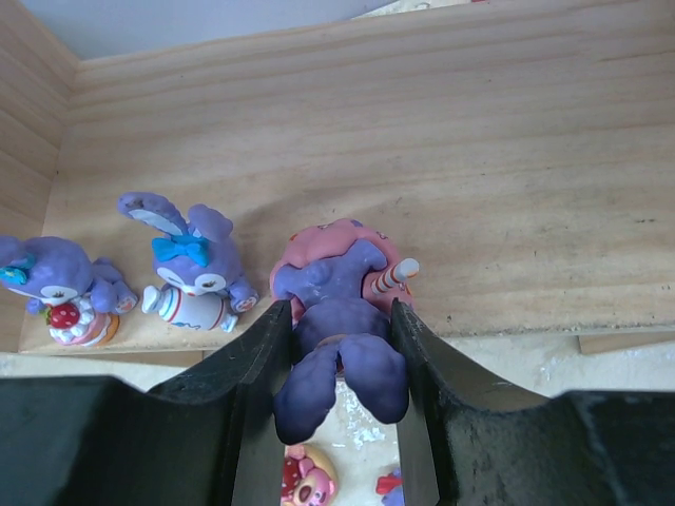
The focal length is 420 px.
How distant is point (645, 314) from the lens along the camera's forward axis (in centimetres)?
18.5

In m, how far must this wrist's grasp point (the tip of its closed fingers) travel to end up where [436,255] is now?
0.078

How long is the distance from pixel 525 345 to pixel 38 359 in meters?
0.521

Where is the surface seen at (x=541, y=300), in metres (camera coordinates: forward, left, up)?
(0.193, -0.092, -0.019)

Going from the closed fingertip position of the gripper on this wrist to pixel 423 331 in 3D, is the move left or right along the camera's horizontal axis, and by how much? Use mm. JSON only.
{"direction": "right", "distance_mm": 22}

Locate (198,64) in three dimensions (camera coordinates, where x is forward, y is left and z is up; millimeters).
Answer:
(267, 95, 126)

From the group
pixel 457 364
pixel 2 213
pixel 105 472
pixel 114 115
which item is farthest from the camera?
pixel 114 115

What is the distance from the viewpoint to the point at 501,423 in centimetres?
4.5

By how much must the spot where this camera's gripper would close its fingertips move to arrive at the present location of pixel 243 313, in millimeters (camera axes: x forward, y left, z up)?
(62, 51, -10)

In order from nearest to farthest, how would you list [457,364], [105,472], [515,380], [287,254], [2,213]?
[105,472] < [457,364] < [287,254] < [2,213] < [515,380]

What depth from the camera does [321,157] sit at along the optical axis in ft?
0.769

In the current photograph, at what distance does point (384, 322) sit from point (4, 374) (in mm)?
524

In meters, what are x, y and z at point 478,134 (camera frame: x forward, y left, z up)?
(0.223, -0.071, 0.067)

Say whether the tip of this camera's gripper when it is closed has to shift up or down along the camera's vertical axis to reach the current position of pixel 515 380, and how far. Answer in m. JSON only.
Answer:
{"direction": "down", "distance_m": 0.094}

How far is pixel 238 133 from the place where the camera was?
0.248 metres

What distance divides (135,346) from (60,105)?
0.559ft

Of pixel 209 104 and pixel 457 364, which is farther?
pixel 209 104

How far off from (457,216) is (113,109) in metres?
0.229

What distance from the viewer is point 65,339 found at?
20.2 cm

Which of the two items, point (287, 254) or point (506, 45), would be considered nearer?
point (287, 254)

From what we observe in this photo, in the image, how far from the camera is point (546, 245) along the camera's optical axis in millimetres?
201

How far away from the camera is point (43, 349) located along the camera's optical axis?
0.227m

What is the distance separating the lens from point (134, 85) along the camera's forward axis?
0.887 ft

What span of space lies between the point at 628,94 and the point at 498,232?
0.338 feet

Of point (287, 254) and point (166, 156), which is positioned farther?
point (166, 156)

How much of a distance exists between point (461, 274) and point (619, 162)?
0.098 metres

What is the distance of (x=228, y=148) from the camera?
246mm
